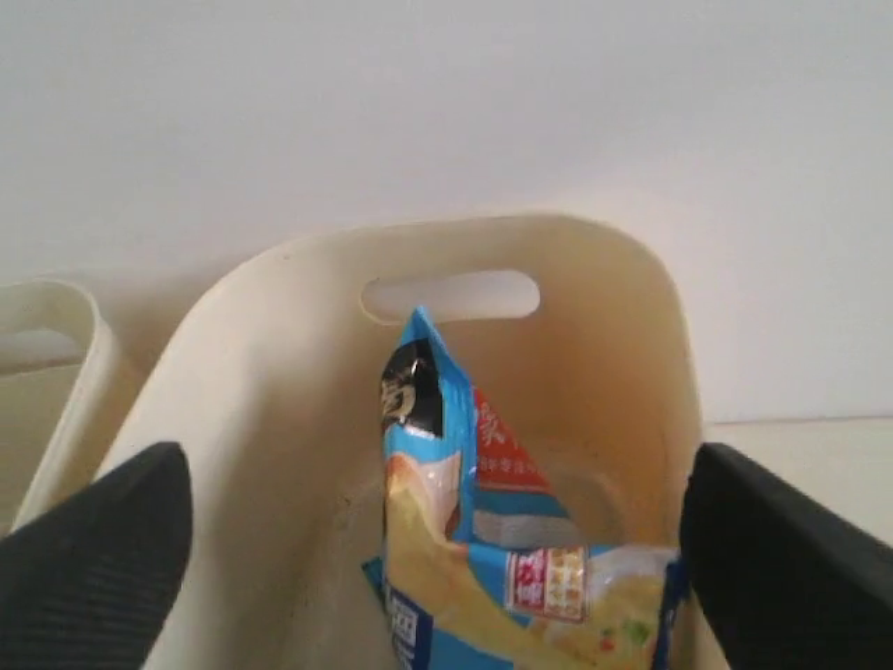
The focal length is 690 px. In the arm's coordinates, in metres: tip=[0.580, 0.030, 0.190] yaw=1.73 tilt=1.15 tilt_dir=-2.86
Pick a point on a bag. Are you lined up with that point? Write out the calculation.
Bag: pixel (462, 543)
Where the gripper would land if lowered straight down: (516, 637)
Gap right in the picture ≈ -0.011 m
Gap up in the picture ≈ 0.021 m
Picture right, in the arm's axes = (cos(yaw), sin(yaw)) = (cos(1.73), sin(1.73)) = (-0.159, 0.987)
Picture up, in the arm's axes = (-sin(yaw), cos(yaw)) = (-0.987, -0.159)
Move = gap right × picture right + gap up × picture up = -0.011 × (-0.159, 0.987) + 0.021 × (-0.987, -0.159) = (-0.019, -0.014) m
New position = tip + move = (0.580, 0.030) + (-0.019, -0.014) = (0.561, 0.016) m
Distance to move = √((-0.019)² + (-0.014)²) = 0.024 m
Lined up (within 0.02 m)? 0.024 ≥ 0.02, so no
